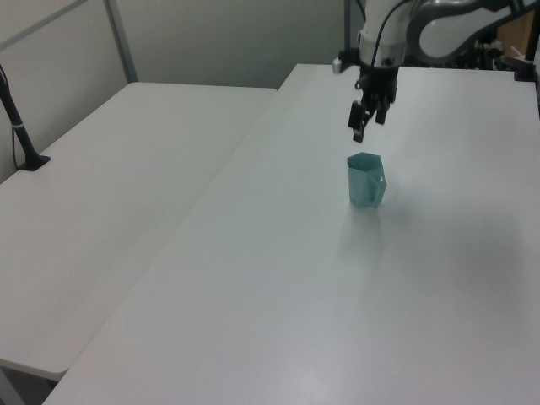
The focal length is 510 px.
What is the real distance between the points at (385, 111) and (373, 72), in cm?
14.8
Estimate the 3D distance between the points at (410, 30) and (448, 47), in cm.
7.0
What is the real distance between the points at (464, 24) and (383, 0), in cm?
15.5
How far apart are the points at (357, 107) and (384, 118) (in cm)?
13.6
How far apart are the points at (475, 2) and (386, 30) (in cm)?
16.9
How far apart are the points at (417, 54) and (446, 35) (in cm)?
6.0
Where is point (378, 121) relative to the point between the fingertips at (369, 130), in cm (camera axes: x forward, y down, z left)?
2.5, -2.4, -2.6
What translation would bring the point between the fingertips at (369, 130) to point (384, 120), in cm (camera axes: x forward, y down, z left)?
1.3, -2.4, -3.6
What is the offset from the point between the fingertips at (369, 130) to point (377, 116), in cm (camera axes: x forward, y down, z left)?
1.9, -3.5, -2.3
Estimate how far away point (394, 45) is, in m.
0.958
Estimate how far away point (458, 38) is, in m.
0.839
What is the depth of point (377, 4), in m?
0.918
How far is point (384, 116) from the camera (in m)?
1.142
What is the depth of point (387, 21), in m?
0.927
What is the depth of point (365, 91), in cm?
103.9
